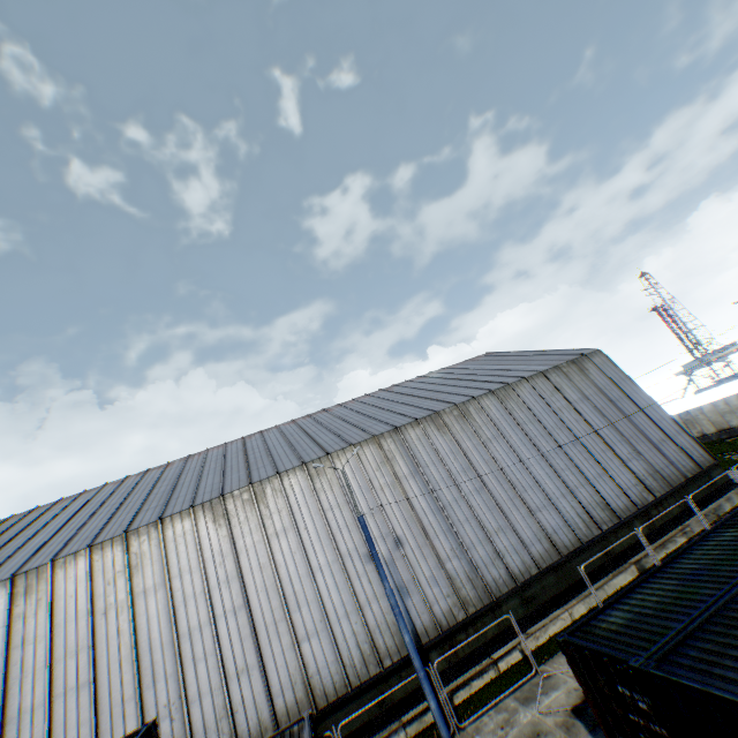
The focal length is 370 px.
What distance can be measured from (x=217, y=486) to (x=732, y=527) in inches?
852

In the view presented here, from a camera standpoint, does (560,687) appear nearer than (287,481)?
Yes

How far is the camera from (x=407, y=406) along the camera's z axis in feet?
86.2

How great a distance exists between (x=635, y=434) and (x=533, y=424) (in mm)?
6678

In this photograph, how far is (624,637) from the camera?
869 centimetres

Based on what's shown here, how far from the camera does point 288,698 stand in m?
14.3

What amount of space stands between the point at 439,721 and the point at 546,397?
60.1ft

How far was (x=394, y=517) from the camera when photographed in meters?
18.9

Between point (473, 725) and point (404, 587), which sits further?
point (404, 587)

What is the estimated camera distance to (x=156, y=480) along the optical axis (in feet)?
80.8

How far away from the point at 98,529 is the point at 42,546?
263 cm

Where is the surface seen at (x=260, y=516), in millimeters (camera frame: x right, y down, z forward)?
(-5371, 7247, 18188)

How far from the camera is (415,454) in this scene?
830 inches

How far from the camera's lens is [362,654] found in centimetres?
1536

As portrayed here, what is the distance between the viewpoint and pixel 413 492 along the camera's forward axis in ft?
64.7

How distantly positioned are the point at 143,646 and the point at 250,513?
617 centimetres

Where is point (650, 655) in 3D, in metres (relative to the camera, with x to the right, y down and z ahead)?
(5.82, 5.92, 7.62)

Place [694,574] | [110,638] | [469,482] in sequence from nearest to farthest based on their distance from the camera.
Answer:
[694,574], [110,638], [469,482]

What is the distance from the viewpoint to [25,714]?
1339 cm

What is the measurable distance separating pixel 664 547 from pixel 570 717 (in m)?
11.8

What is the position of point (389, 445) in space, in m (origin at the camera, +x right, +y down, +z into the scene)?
(1.16, 4.42, 21.27)

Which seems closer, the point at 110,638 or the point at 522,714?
the point at 522,714

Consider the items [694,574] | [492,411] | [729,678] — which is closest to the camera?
[729,678]
